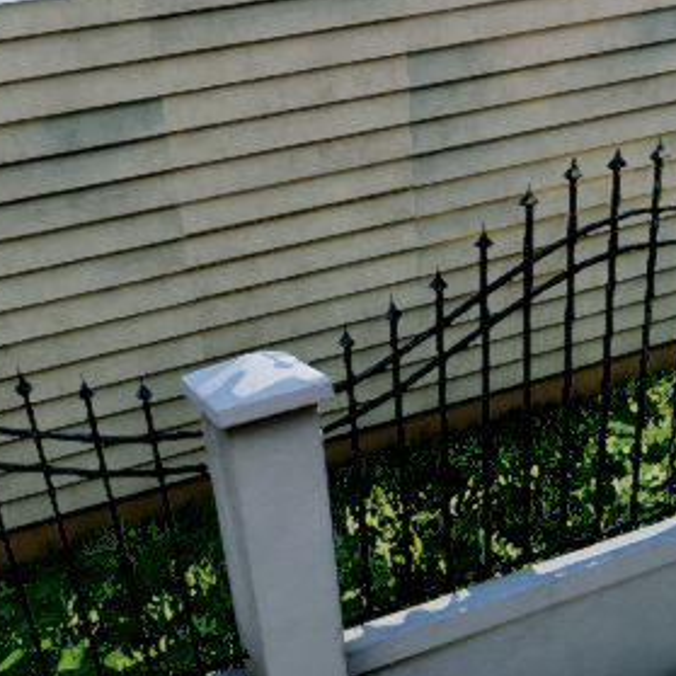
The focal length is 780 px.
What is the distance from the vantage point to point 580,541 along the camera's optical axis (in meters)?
3.80

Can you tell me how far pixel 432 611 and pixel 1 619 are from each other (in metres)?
3.49

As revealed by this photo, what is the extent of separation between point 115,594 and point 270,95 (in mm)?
3896

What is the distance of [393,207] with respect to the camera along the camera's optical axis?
6818mm

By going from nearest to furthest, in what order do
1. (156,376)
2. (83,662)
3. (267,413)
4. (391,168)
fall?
(267,413), (83,662), (156,376), (391,168)

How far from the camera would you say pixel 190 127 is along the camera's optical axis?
5884 mm

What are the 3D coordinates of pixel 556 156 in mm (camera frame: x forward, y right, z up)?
(7446, 1794, 1500)

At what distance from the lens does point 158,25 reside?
18.5ft

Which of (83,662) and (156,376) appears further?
(156,376)

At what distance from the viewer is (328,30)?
6244mm

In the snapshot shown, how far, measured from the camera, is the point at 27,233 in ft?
18.0

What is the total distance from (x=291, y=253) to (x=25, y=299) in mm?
2165

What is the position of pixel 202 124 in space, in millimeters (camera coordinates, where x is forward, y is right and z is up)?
(5923, -1039, 1549)

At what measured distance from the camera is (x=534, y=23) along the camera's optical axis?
7028mm

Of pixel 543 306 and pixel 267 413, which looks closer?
pixel 267 413

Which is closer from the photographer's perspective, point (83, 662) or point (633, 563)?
point (633, 563)

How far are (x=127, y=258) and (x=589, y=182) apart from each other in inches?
167

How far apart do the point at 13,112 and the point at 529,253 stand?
378 cm

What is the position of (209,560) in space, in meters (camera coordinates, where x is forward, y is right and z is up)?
(5.65, -0.97, -1.69)

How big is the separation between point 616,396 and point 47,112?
5929mm

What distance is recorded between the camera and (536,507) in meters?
6.16

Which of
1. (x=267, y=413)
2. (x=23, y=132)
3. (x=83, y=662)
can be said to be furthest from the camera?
(x=23, y=132)

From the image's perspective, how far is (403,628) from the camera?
3409mm
